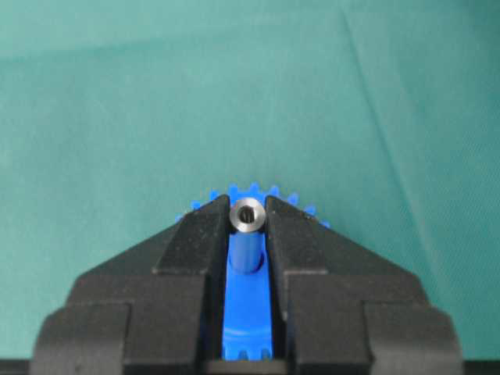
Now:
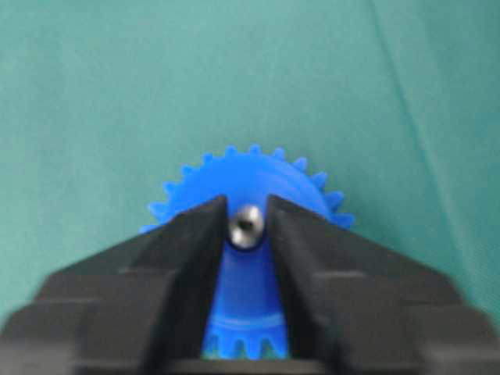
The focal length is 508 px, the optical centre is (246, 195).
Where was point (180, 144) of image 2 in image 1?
[190, 180]
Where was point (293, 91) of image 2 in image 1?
[288, 135]
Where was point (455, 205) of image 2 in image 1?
[428, 235]
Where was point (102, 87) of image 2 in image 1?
[121, 131]
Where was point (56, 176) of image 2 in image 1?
[81, 208]
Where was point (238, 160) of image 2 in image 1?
[242, 196]
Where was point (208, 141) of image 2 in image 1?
[215, 178]
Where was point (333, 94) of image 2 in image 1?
[323, 138]
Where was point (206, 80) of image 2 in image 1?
[213, 125]
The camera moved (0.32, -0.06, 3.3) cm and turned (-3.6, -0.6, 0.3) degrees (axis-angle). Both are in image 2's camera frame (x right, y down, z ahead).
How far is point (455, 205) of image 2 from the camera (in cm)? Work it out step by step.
Match in image 1: (428, 235)
Lens distortion: small
With the camera's turn undone = (428, 235) rotated by (3.6, 0.6, -0.3) degrees = (434, 202)
Parallax in x = 434 - 455 = -21 px
Pixels from centre = 434 - 246 = 188 px
Depth = (focal length · move right - pixels from centre · move ahead) / parallax = (508 · 0.32 - 188 · 3.3) / (-21) = (162.56 - 620.4) / (-21) = -457.84 / (-21) = 21.8 cm
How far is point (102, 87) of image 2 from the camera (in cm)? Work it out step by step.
Match in image 1: (121, 131)
Lens distortion: small
With the camera's turn undone = (121, 131) rotated by (3.6, 0.6, -0.3) degrees = (125, 99)
Parallax in x = 125 - 102 = 23 px
Pixels from centre = 125 - 246 = -121 px
Depth = (focal length · move right - pixels from centre · move ahead) / parallax = (508 · 0.32 - (-121) · 3.3) / 23 = (162.56 - (-399.3)) / 23 = 561.86 / 23 = 24.4 cm
